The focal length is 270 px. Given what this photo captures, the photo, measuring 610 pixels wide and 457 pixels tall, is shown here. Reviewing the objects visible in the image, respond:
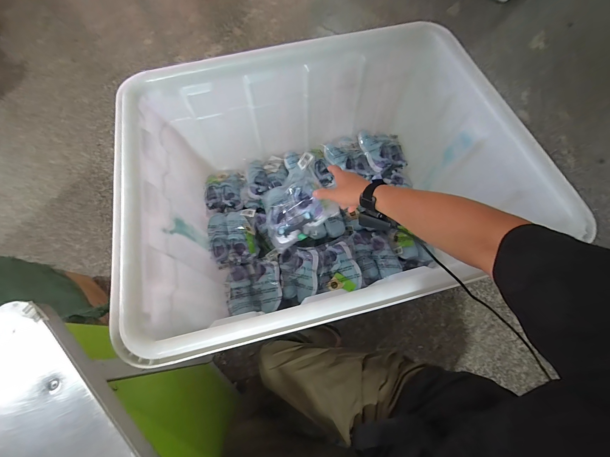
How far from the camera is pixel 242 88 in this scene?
2.656 ft

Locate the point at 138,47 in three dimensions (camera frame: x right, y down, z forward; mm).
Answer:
(-1166, -1266, 1858)

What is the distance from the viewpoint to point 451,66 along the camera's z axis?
74.1cm

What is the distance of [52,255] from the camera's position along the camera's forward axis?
1.257 meters

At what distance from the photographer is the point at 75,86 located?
5.742 feet

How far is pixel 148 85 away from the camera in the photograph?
2.384 feet

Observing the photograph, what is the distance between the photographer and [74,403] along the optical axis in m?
0.384

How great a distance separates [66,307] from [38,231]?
0.773 m

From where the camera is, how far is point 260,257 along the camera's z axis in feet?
3.172

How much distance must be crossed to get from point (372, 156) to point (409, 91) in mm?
242

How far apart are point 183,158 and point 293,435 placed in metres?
0.856

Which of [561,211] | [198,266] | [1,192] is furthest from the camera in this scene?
[1,192]

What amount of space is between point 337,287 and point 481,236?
0.614 metres

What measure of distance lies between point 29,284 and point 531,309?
110.4 cm

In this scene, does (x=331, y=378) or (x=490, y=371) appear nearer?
(x=331, y=378)

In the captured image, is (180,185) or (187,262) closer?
(187,262)

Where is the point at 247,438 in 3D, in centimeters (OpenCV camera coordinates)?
(-12.0, 43.5, 54.4)

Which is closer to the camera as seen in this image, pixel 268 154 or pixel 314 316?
pixel 314 316

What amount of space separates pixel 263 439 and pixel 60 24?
2.879 meters

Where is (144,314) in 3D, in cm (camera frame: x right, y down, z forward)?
(-31.4, 16.8, 51.3)

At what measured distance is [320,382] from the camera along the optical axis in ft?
1.750

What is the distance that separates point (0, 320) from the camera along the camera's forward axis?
43.8cm

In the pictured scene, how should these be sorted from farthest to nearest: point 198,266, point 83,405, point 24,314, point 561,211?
point 198,266 → point 561,211 → point 24,314 → point 83,405
